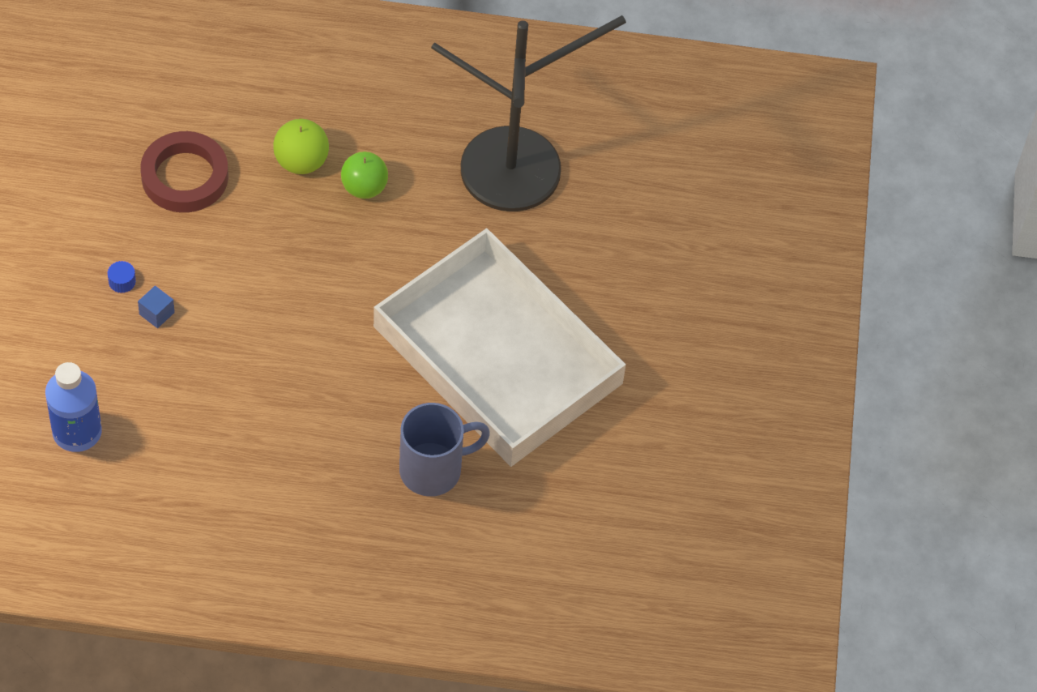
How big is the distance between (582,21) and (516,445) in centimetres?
162.9

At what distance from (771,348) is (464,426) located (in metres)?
0.438

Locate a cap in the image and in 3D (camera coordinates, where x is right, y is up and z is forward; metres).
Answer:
(121, 276), at (-0.502, 0.088, 3.649)

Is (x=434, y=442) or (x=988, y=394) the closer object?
(x=434, y=442)

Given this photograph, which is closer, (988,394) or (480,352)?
(480,352)

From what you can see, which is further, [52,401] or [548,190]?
[548,190]

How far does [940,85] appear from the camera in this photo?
4.964m

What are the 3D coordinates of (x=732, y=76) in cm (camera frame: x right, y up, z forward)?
(28.9, 36.4, 389.2)

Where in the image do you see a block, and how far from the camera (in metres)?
(155,306), 3.617 metres

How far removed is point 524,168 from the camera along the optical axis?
12.397 feet

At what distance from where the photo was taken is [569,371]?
11.917ft

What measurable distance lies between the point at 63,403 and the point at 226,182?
0.441 metres

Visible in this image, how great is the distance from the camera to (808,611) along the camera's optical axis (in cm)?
347.7

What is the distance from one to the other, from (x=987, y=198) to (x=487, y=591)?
1.694 metres

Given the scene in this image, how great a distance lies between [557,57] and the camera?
361.5 centimetres

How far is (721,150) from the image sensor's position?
382.7cm

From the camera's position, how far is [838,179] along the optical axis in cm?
381.2

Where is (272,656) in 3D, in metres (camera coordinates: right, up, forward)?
(-0.293, -0.370, 3.436)

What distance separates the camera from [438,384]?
3592 mm
